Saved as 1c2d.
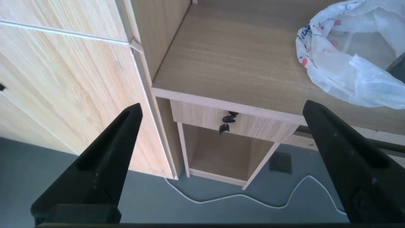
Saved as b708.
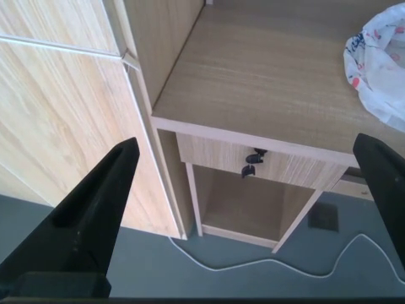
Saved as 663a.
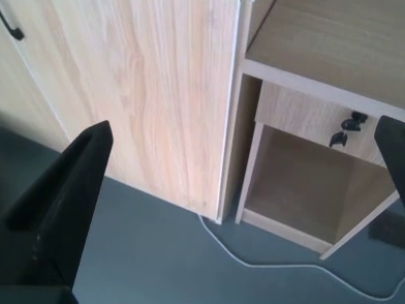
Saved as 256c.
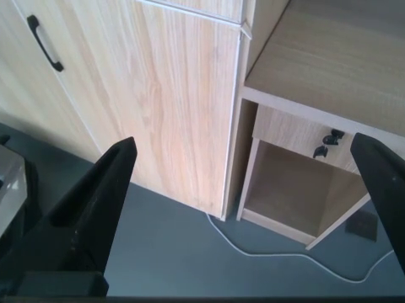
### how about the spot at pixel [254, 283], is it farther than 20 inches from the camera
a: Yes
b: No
a

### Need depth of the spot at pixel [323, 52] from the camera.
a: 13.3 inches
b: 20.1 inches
b

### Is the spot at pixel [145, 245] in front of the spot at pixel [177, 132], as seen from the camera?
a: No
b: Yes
a

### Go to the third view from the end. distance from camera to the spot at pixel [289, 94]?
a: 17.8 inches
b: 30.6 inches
a

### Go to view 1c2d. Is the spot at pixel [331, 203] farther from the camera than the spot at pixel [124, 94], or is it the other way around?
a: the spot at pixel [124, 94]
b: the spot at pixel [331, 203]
b

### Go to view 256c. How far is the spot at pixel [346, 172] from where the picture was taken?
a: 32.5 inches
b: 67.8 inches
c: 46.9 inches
a

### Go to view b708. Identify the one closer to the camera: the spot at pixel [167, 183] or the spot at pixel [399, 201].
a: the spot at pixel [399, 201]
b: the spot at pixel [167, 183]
a

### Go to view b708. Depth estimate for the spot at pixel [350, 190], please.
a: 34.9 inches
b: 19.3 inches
b

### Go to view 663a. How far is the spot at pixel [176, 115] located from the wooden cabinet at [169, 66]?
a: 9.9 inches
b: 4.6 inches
b

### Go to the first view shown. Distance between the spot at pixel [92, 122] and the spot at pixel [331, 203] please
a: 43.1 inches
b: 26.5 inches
a

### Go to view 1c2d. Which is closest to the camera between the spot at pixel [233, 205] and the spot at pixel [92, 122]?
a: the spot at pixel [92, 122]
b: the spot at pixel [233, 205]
a

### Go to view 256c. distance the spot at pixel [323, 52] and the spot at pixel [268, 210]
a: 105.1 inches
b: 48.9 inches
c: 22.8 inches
c

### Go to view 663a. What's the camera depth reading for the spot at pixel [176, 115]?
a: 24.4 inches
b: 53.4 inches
a

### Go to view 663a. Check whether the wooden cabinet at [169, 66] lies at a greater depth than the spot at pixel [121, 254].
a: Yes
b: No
b

